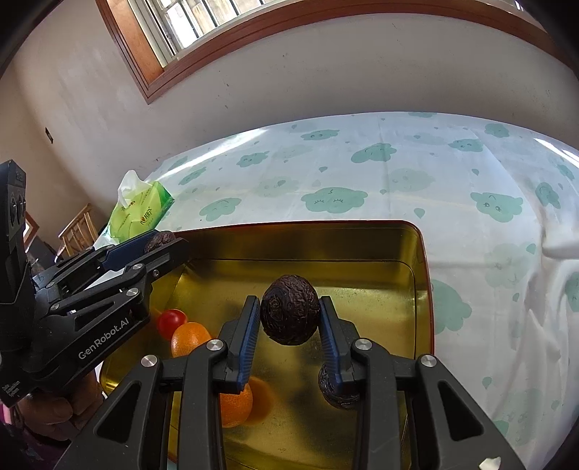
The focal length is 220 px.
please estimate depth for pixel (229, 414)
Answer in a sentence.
That's 0.103 m.
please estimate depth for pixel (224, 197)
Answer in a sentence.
That's 0.311 m.
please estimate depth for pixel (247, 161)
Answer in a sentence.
That's 0.369 m.
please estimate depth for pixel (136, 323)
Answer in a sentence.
That's 0.085 m.
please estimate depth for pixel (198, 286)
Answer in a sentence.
That's 0.217 m.
